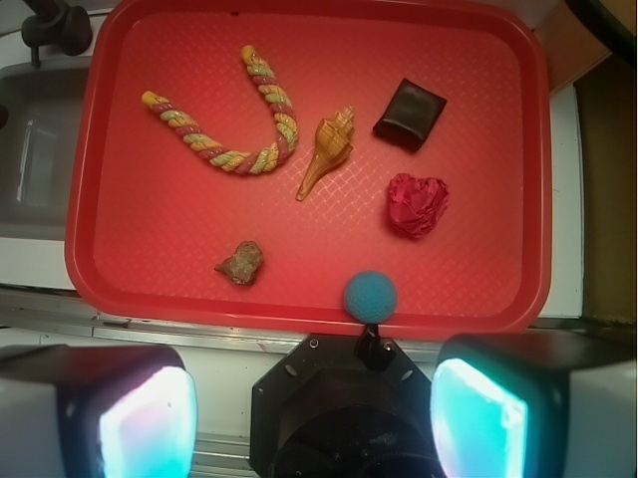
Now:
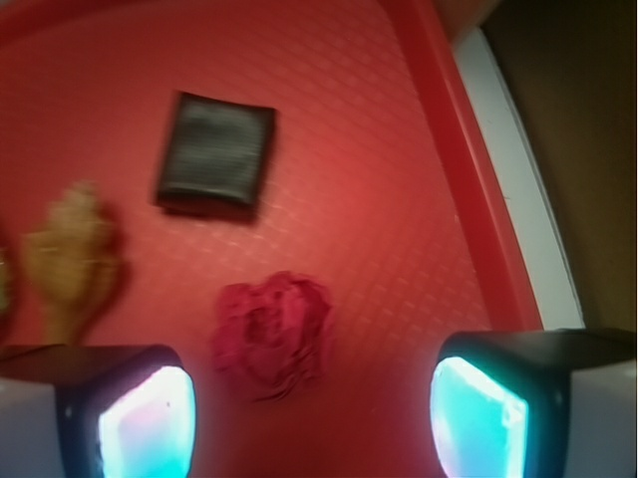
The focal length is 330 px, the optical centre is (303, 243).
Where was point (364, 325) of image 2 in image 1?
[453, 222]
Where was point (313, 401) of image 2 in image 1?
[415, 249]
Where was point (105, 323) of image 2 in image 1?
[330, 176]
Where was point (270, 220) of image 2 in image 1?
[423, 155]
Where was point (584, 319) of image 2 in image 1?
[584, 278]
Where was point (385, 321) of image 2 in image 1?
[465, 225]
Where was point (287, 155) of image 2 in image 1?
[441, 125]
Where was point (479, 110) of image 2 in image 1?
[557, 135]
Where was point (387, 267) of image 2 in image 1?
[475, 199]
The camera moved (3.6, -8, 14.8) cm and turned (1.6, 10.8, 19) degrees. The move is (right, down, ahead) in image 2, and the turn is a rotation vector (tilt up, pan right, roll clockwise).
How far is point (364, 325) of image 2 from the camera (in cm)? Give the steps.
Same point in image 1: (453, 222)
Lens distortion: small
Without the rotation = (453, 222) rotated by (-1.6, -10.8, -19) degrees = (372, 197)
Disparity in y = 197 - 325 = -128 px
Pixels from centre = 197 - 243 = -46 px
Depth = (focal length * move down - pixels from centre * move ahead) / disparity = (330 * (-8) - (-46) * 14.8) / (-128) = (-2640 - (-680.8)) / (-128) = -1959.2 / (-128) = 15.3 cm
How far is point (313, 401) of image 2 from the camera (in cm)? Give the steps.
Same point in image 1: (415, 249)
Lens distortion: small
Without the rotation = (415, 249) rotated by (-1.6, -10.8, -19) degrees = (348, 232)
Disparity in y = 232 - 401 = -169 px
Pixels from centre = 232 - 243 = -11 px
Depth = (focal length * move down - pixels from centre * move ahead) / disparity = (330 * (-8) - (-11) * 14.8) / (-169) = (-2640 - (-162.8)) / (-169) = -2477.2 / (-169) = 14.7 cm
